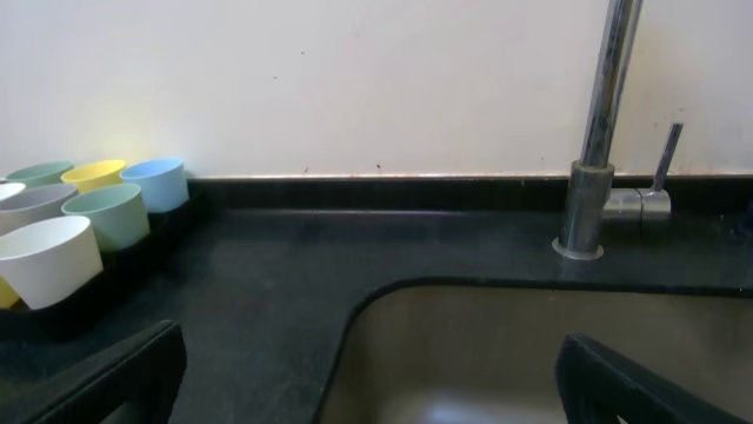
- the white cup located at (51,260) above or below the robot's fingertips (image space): above
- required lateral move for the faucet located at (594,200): right
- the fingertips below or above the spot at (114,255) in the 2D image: below
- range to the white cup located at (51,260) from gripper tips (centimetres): 35
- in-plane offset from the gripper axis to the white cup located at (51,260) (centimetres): left: 28, down: 11
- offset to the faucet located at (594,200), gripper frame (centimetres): right: 20, down: 8, forward: 25
